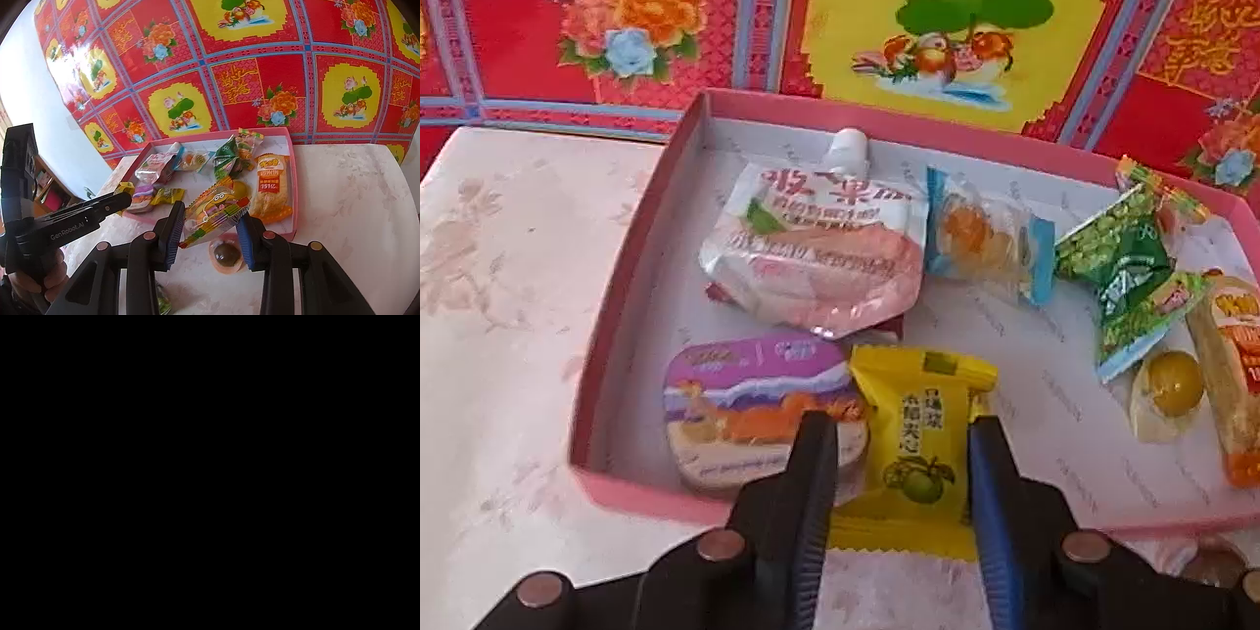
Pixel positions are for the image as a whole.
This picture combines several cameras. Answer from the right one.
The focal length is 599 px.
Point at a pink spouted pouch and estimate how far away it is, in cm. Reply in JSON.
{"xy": [812, 248], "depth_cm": 18.7}
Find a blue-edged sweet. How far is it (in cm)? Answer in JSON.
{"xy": [984, 240], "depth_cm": 22.0}
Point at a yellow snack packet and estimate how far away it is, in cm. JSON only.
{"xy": [917, 439], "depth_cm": 11.1}
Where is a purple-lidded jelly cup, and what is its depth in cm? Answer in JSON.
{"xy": [754, 406], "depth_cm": 16.6}
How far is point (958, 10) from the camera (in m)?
0.214
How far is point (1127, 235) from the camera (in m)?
0.222
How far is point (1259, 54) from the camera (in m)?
0.219
